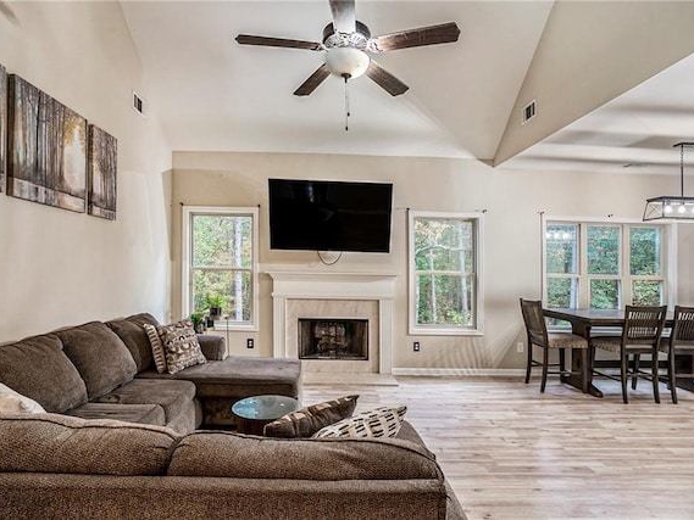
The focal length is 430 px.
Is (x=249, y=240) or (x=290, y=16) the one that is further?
(x=249, y=240)

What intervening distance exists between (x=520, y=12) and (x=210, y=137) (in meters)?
3.64

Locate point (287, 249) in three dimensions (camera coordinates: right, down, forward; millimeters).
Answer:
(-747, -137, 5399)

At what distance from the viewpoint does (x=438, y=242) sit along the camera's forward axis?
19.1 ft

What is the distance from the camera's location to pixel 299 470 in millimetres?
1164

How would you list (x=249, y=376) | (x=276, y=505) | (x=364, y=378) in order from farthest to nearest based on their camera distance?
(x=364, y=378) > (x=249, y=376) > (x=276, y=505)

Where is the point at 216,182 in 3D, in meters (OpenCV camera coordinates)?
(-1.68, -1.00, 5.56)

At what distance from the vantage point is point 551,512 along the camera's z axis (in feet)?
8.32

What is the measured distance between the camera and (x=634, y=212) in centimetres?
581

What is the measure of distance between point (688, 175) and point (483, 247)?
2887 millimetres

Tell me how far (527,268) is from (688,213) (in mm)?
1767

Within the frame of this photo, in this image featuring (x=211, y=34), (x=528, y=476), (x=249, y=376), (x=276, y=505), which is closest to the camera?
(x=276, y=505)

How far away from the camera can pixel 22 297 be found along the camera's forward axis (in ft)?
8.71

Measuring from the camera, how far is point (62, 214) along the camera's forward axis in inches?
122

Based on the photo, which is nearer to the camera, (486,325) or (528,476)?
(528,476)

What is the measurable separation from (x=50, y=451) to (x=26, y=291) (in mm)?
1980

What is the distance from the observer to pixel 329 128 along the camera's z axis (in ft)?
17.4

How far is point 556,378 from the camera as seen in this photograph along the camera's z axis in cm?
554

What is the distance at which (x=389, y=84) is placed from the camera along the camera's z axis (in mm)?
3428

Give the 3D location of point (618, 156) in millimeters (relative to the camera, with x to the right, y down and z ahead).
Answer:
(3076, -1174, 4994)

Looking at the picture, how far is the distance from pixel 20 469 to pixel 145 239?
12.5 ft

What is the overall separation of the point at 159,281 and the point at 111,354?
2.15 meters

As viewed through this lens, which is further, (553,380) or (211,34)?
(553,380)
